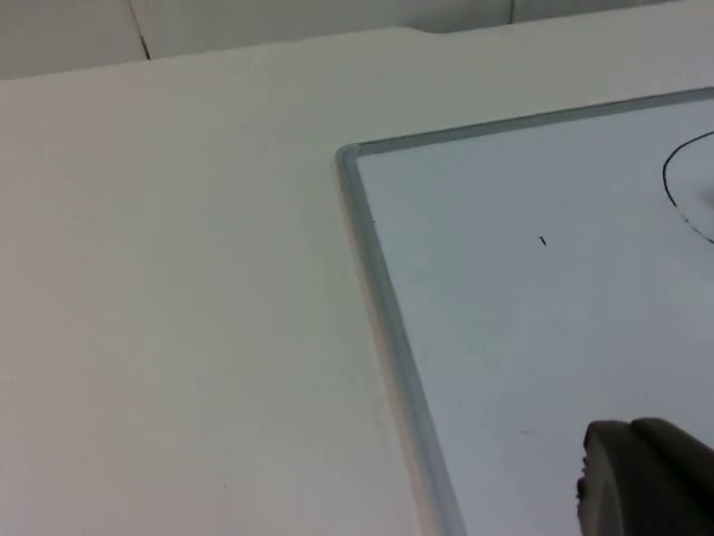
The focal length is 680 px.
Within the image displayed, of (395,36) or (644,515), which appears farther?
(395,36)

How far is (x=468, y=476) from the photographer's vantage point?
0.408 metres

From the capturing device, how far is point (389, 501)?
40.0cm

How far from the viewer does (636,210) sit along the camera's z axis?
0.546 meters

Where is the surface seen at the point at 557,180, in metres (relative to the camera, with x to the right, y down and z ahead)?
(0.163, -0.083, 0.574)

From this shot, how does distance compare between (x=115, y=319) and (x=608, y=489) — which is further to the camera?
(x=115, y=319)

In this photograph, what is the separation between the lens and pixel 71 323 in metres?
0.494

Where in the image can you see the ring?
(673, 190)

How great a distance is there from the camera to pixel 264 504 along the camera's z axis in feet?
1.319

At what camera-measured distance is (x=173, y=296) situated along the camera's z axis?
508 mm

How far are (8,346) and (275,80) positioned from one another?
35.9 cm

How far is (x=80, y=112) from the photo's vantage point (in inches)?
26.09

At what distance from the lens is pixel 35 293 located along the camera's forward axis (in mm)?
514

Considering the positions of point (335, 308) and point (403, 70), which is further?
point (403, 70)

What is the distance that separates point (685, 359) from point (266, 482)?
0.282 m

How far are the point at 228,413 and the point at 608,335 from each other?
26.0 centimetres

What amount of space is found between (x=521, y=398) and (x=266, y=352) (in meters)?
0.173

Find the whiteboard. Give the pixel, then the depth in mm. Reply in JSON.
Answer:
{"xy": [524, 334], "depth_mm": 472}

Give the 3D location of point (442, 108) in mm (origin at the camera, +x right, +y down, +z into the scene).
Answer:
(76, -162, 649)
